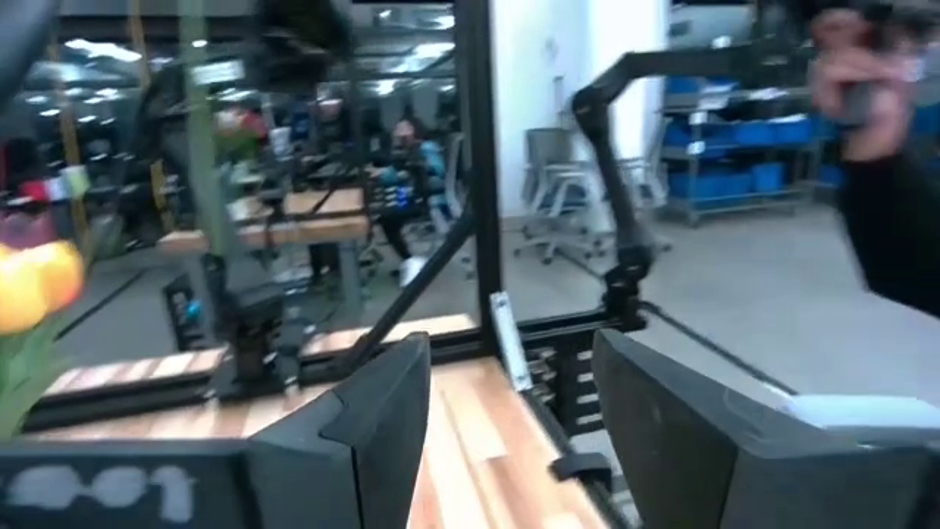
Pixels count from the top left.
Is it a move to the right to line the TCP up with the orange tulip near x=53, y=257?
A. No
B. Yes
A
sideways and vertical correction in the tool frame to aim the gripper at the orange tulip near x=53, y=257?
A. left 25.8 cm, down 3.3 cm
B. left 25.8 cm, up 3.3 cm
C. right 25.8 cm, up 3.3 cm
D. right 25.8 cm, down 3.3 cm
A
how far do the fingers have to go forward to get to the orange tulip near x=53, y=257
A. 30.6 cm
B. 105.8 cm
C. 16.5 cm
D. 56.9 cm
C
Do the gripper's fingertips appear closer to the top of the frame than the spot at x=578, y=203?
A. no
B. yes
A
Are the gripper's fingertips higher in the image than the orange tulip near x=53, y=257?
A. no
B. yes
A
